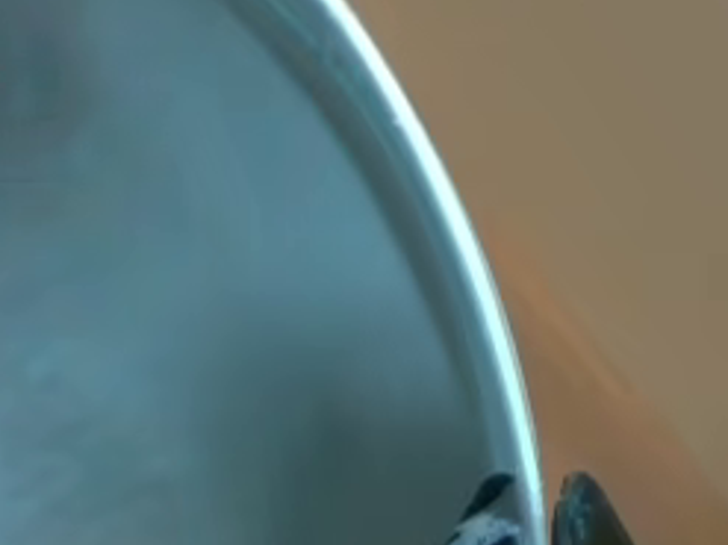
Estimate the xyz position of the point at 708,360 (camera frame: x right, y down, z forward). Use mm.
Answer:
(242, 63, 649)

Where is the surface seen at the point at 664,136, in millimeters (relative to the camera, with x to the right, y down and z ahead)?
(189, -84, 575)

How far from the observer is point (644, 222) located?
0.61 m

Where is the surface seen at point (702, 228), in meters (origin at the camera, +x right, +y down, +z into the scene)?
(0.220, -0.027, 0.596)

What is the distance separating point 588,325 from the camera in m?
0.68

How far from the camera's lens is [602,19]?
551 mm

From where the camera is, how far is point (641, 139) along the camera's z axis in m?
0.58

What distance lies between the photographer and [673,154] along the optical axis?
57.9cm

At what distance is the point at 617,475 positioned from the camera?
647mm

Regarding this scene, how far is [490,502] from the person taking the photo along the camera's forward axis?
0.280 feet

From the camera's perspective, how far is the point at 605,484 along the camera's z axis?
63.7cm

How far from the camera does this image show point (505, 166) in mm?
637
